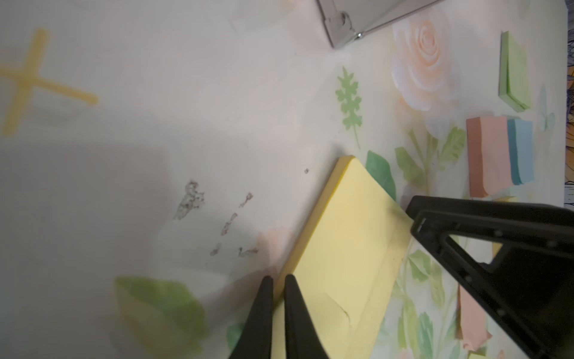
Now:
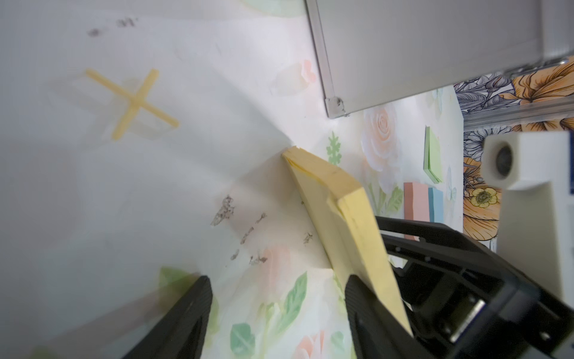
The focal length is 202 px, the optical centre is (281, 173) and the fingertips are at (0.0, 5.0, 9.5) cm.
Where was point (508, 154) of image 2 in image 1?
out of view
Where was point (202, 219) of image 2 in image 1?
[161, 214]
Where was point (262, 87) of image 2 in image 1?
[219, 23]
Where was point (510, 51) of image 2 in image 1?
out of view
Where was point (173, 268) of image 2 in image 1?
[132, 277]
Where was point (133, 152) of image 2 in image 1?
[42, 146]
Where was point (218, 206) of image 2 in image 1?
[180, 194]
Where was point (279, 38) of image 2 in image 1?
out of view
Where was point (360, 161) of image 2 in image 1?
[392, 102]
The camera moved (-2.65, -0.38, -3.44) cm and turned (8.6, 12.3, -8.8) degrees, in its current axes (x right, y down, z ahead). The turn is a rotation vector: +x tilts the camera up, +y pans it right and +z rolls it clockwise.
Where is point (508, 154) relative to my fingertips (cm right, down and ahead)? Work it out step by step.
Same point in image 1: out of view, so can't triangulate
Estimated depth ~ 13.3 cm
Right of the camera = (x - centre x) * depth / focal length = (508 - 281) * 13.3 / 202 = 14.9 cm
Down from the camera = (y - centre y) * depth / focal length = (154 - 173) * 13.3 / 202 = -1.3 cm
Offset = (right, down, depth) - fingertips = (14.9, -1.3, 13.3) - (0.0, 5.0, 9.5) = (14.9, -6.3, 3.8) cm
Would closing now pinch that exact spot? no
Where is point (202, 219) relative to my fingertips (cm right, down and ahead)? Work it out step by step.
Same point in image 1: (161, 214)
Lens distortion: small
Without the rotation = (161, 214) rotated by (-8.6, -12.3, 8.8) degrees = (77, 230)
Disparity in x = 77 - 202 = -125 px
Pixels from centre = 77 - 281 = -204 px
Depth = (focal length * move right - pixels from centre * move ahead) / disparity = (202 * (-2.65) - (-204) * (-3.44)) / (-125) = (-535.3 - 701.76) / (-125) = -1237.06 / (-125) = 9.9 cm
Right of the camera ~ -3.9 cm
Down from the camera ~ 2.1 cm
Offset = (right, down, depth) - fingertips = (-3.9, 2.1, 9.9) - (0.0, 5.0, 9.5) = (-3.9, -2.9, 0.4) cm
Would closing now pinch that exact spot? no
